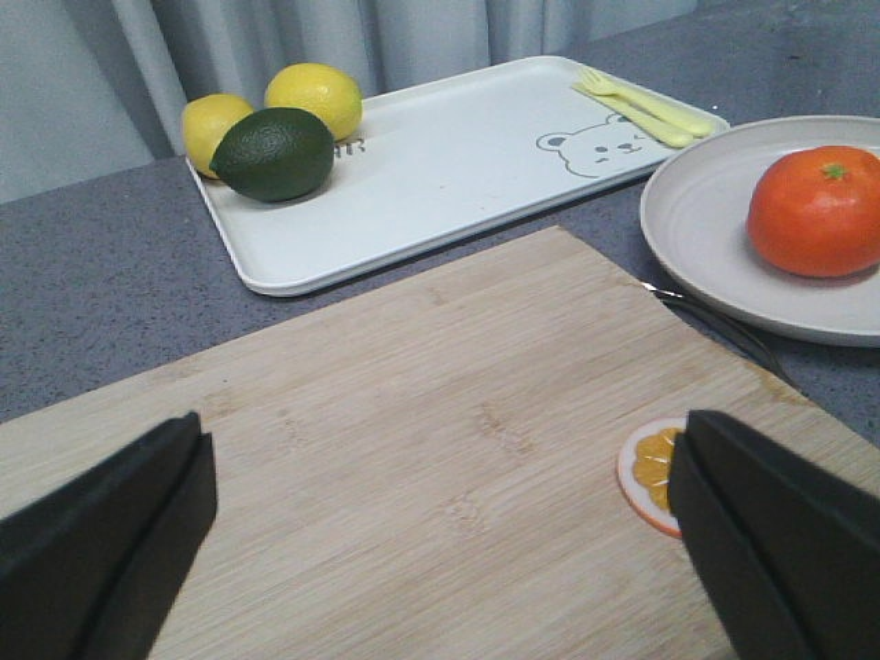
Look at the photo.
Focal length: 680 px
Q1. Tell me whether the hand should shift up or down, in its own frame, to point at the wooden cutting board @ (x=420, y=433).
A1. down

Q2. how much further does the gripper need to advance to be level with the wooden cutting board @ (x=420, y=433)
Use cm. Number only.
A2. 15.3

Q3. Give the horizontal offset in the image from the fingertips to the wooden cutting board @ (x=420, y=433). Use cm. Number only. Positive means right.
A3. -0.6

